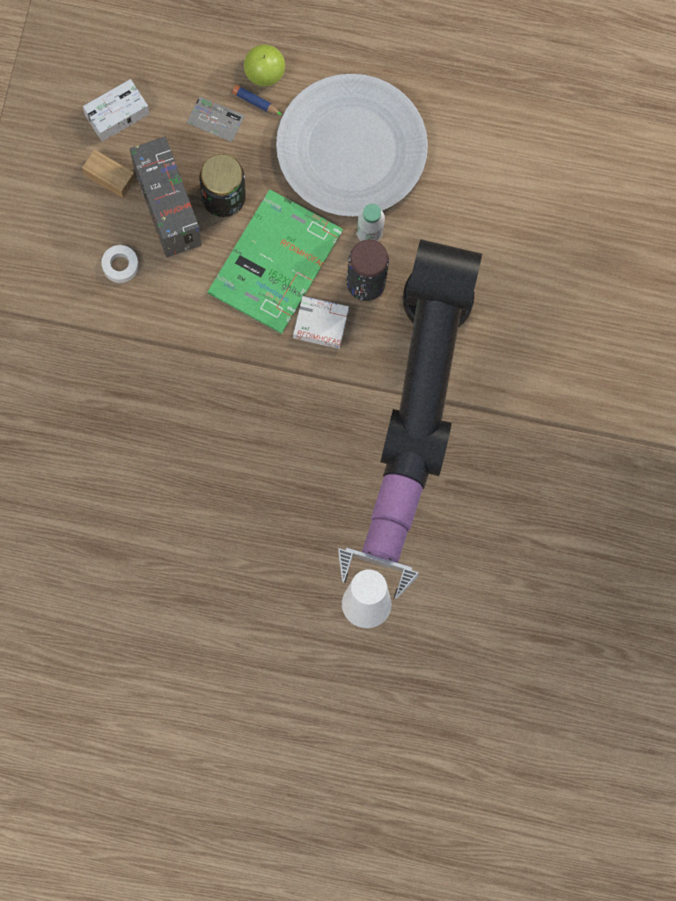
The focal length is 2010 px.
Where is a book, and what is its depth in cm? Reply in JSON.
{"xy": [275, 261], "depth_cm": 340.0}
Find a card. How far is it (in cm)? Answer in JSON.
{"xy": [216, 119], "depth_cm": 346.3}
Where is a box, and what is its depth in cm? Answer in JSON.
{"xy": [116, 110], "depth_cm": 341.9}
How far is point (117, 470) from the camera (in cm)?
403.3
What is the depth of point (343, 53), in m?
4.25
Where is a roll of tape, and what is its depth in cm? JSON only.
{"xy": [116, 253], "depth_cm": 338.6}
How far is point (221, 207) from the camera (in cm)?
337.0
